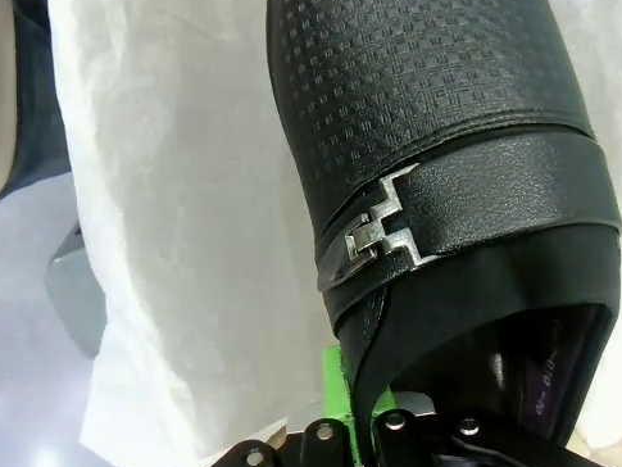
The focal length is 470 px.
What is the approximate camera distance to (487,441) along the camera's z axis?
0.096 metres

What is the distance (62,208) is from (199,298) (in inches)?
46.66

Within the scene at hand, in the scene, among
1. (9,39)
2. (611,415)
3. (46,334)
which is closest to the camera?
(611,415)

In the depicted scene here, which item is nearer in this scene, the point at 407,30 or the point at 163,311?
the point at 407,30

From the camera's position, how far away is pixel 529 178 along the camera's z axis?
9.5 cm

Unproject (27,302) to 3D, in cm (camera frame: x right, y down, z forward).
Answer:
(-89.8, 21.1, 127.7)

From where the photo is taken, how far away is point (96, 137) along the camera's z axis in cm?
14.1

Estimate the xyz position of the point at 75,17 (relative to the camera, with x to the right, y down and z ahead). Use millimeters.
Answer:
(-75, -72, 127)

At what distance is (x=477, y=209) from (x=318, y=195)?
0.045m

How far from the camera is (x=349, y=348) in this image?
0.384 feet

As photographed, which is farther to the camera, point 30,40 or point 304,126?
point 30,40

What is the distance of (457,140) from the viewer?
10.1 centimetres

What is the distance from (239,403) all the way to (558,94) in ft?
0.588

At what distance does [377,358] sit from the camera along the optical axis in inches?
4.34

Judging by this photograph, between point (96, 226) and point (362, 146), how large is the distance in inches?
3.79

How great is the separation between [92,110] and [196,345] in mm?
103

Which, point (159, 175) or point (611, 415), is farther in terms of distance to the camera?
point (611, 415)

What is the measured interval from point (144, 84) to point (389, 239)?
10.6 centimetres

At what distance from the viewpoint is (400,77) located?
10.7 cm

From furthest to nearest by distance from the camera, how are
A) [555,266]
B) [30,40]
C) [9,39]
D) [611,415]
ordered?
[30,40], [9,39], [611,415], [555,266]

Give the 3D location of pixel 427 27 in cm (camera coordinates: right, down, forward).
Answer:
(2.9, -5.1, 10.5)

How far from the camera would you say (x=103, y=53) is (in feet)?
0.453

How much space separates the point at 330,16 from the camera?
114 mm
